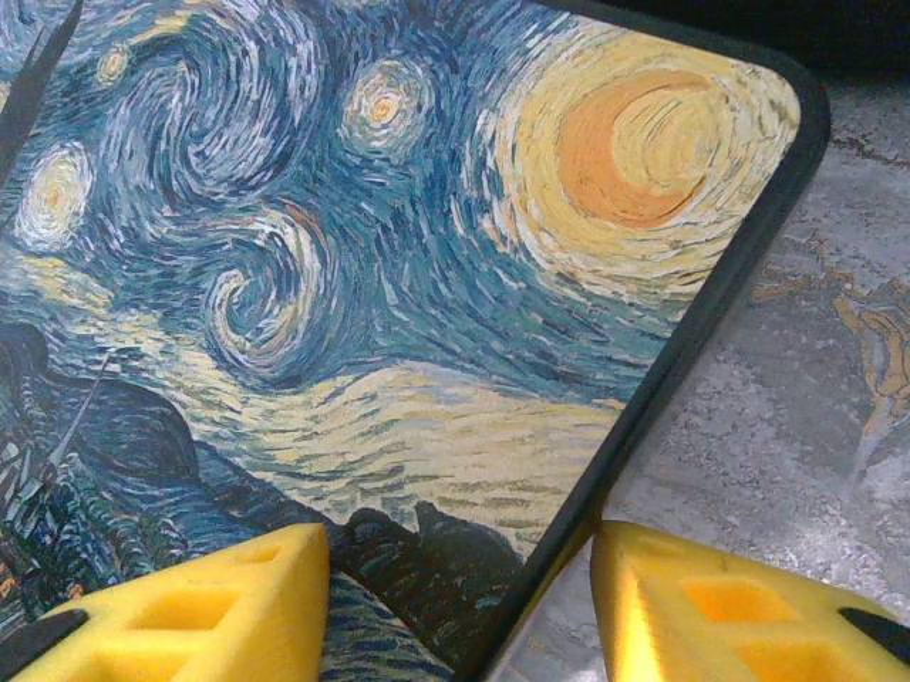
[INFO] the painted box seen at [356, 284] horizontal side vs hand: left
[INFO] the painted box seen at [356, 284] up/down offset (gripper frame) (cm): up by 3.8
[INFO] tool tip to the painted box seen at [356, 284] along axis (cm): 2.7
